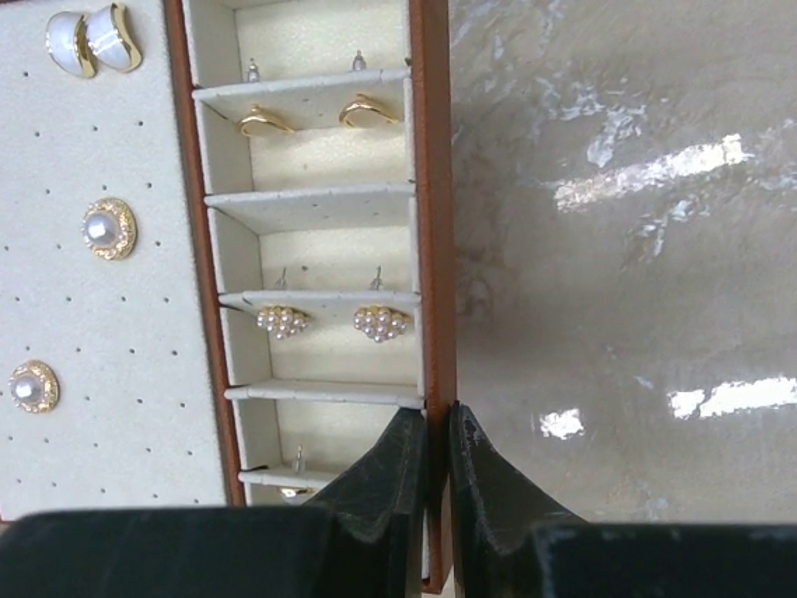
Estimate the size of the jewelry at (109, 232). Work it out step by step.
Physical size ≈ 1.6 cm
Edge pixels: (109, 198), (109, 259)
Apparent size = 259 - 198 = 61 px
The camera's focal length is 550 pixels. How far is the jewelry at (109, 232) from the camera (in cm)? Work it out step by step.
Depth = focal length * physical size / apparent size = 550 * 1.6 / 61 = 14.4 cm
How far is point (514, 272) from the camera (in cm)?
23.6
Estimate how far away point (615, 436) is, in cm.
23.4
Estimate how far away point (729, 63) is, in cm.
19.9
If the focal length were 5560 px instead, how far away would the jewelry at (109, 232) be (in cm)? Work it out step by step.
Depth = focal length * physical size / apparent size = 5560 * 1.6 / 61 = 145.8 cm
